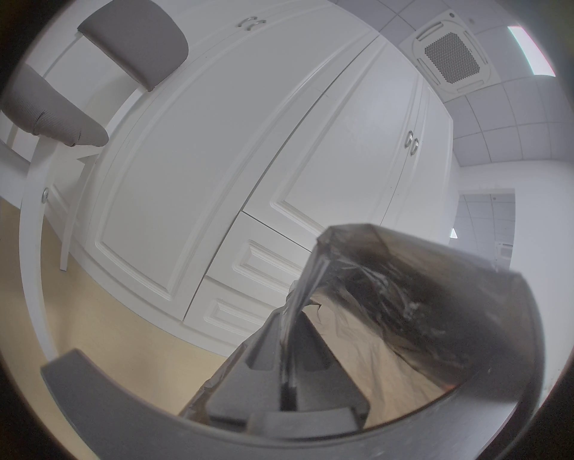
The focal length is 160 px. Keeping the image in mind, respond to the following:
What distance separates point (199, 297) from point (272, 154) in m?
0.41

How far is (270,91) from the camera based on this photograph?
0.34m

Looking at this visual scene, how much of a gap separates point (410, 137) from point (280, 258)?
2.349 ft

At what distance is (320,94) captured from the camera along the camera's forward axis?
14.78 inches

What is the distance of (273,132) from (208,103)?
0.20 metres

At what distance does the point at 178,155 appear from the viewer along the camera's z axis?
310 millimetres

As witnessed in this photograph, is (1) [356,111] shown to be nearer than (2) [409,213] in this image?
Yes

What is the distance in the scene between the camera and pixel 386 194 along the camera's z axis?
0.47m

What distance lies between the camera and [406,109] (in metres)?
0.47

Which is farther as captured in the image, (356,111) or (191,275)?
(356,111)

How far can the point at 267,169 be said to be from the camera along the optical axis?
36.7 cm

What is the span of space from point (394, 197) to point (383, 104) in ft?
1.24

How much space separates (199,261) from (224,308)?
0.14 meters

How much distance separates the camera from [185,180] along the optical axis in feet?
1.06

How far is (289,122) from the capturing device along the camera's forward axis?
1.200 ft

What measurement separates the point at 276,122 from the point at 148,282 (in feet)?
1.81

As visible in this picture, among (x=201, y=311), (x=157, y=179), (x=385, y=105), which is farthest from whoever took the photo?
(x=385, y=105)

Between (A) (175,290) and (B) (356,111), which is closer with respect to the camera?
(A) (175,290)

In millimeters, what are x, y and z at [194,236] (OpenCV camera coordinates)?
(-222, 13, 342)

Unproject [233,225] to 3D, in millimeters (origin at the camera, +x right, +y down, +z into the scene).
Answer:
(-127, -12, 356)

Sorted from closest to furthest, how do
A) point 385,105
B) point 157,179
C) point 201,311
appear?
point 157,179 → point 201,311 → point 385,105

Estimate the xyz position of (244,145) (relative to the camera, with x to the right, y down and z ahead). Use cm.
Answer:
(-10.3, -21.2, 34.7)

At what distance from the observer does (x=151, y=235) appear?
1.029 ft
